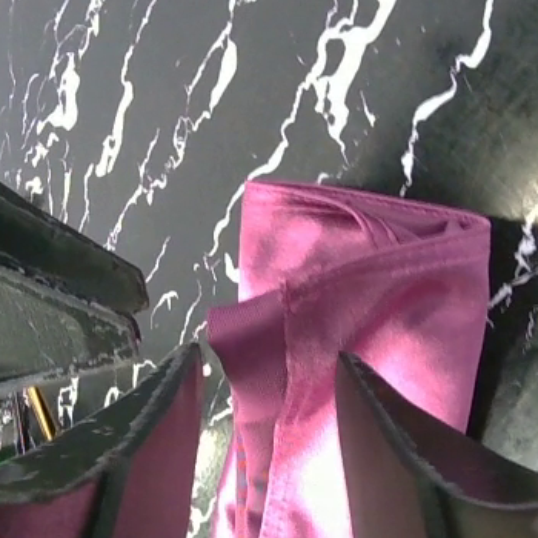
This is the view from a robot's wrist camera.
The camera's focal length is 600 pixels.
The camera's distance to the fabric at pixel x=377, y=277 comes out to 15 cm.
The lateral offset of the fabric at pixel x=377, y=277 from the gripper fingertips is 3 cm right.
